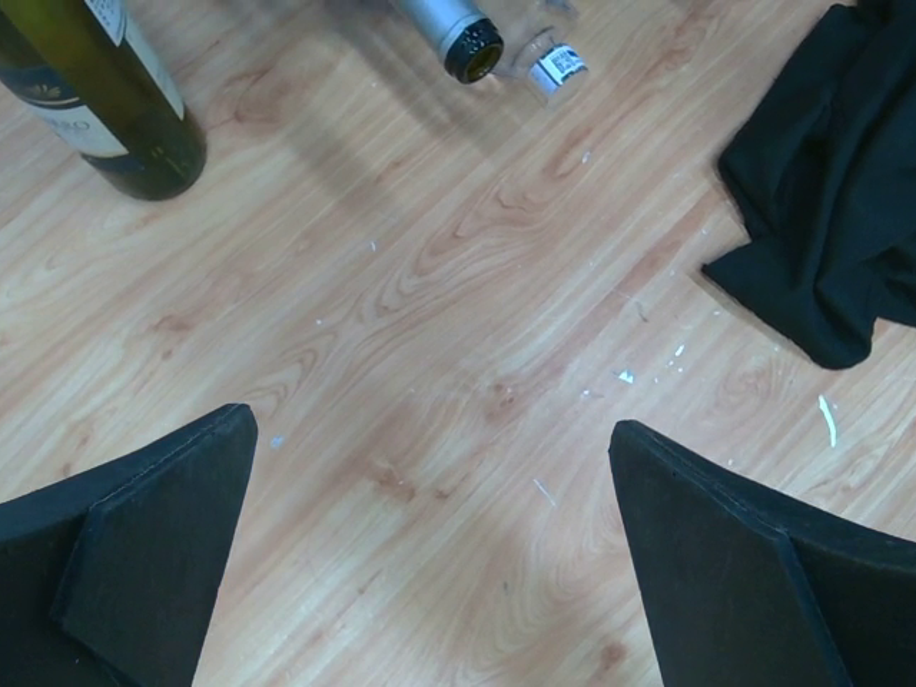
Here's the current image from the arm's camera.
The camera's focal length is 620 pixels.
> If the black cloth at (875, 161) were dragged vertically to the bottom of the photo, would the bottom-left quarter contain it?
no
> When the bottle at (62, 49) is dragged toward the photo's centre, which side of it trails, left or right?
left
